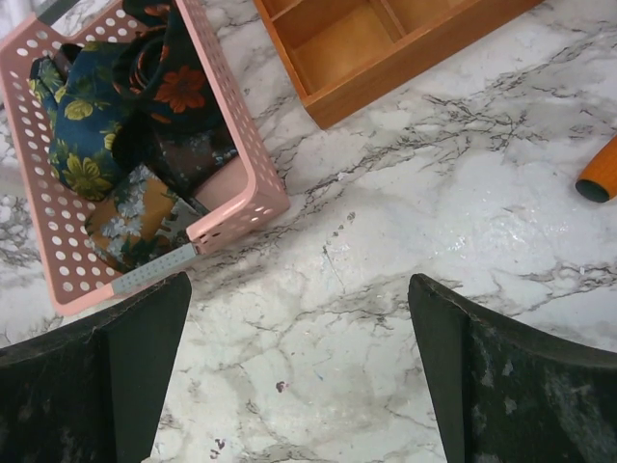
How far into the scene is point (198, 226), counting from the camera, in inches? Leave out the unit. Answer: 10.5
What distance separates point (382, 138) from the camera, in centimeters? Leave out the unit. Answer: 31.8
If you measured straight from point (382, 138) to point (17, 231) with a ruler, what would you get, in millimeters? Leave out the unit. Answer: 448
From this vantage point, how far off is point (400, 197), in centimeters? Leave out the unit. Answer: 30.6
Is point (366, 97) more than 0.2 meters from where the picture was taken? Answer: Yes.
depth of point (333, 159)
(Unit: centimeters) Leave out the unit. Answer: 33.0
